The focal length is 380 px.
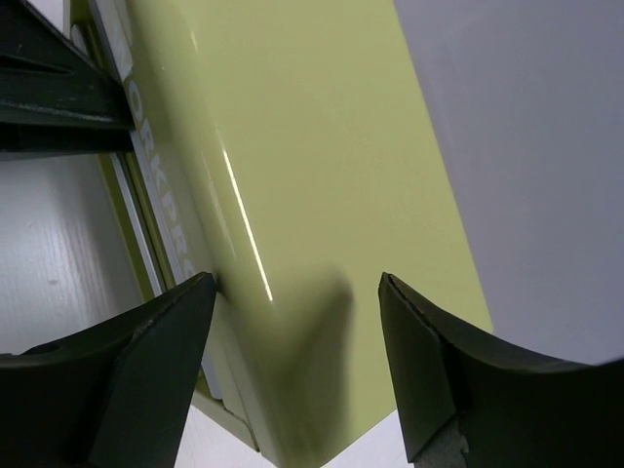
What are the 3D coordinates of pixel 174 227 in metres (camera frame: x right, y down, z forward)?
(-0.064, -0.006, 0.176)

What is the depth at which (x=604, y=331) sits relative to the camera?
332 millimetres

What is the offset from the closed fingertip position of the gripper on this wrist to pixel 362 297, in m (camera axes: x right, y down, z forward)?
(0.028, 0.009, 0.018)

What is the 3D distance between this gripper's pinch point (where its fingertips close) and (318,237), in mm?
22

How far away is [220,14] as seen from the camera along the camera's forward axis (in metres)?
0.151

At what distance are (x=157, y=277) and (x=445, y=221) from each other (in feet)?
0.593

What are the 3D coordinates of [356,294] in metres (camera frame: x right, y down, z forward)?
(0.019, 0.024, 0.166)

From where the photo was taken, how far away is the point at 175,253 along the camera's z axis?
0.195 meters

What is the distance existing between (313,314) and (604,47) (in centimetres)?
31.9

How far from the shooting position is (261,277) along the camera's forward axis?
0.474 feet

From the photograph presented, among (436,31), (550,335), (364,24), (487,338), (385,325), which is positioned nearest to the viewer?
(487,338)

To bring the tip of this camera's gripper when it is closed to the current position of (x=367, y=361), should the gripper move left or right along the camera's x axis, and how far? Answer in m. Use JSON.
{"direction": "right", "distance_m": 0.030}

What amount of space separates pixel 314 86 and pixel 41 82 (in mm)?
121

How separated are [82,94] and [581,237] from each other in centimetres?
38.3

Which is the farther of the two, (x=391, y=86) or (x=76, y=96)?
(x=391, y=86)

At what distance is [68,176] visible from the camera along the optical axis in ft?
0.963

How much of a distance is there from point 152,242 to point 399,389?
19.1 cm

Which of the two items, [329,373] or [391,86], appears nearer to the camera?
[329,373]

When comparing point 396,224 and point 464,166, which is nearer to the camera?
point 396,224

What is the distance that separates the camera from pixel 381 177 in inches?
7.28

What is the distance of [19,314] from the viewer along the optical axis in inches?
10.42

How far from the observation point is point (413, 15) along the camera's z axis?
422 millimetres

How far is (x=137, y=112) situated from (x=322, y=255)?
0.107 meters

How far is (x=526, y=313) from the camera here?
1.264 ft

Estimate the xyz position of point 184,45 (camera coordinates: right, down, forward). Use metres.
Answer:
(-0.048, -0.073, 0.142)

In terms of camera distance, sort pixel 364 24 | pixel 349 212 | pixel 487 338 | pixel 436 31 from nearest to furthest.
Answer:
1. pixel 487 338
2. pixel 349 212
3. pixel 364 24
4. pixel 436 31

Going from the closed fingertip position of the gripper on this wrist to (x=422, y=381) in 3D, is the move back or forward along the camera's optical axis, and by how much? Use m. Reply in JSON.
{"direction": "back", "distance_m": 0.056}
